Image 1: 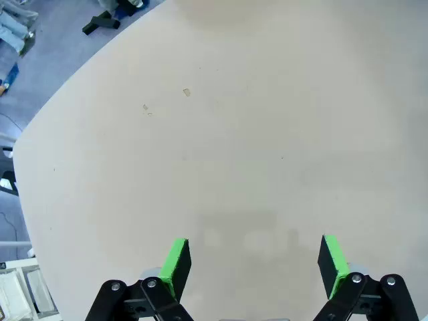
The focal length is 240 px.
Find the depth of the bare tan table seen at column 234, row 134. approx. 25.6 centimetres
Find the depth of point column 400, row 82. approx. 21.0 centimetres
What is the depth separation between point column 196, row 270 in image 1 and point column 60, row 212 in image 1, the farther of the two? approx. 6.8 centimetres
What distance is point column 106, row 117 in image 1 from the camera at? approx. 31.1 centimetres
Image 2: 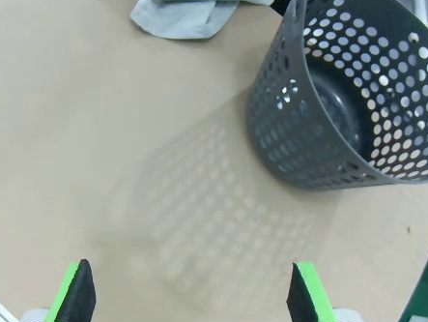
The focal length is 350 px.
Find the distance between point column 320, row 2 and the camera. approx. 38.1 centimetres
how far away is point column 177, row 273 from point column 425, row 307 approx. 146.6 centimetres
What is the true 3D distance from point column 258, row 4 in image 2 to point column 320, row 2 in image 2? approx. 17.6 centimetres
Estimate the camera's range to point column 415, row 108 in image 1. approx. 20.1 centimetres
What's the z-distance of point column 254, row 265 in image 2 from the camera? approx. 42.9 centimetres
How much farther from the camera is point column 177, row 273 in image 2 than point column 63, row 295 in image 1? 11.5 centimetres
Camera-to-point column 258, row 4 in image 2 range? approx. 53.4 centimetres
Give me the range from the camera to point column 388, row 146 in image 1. approx. 20.7 centimetres
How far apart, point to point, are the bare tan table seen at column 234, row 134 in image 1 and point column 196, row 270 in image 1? approx. 15.2 centimetres
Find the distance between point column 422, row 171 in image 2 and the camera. approx. 33.5 centimetres
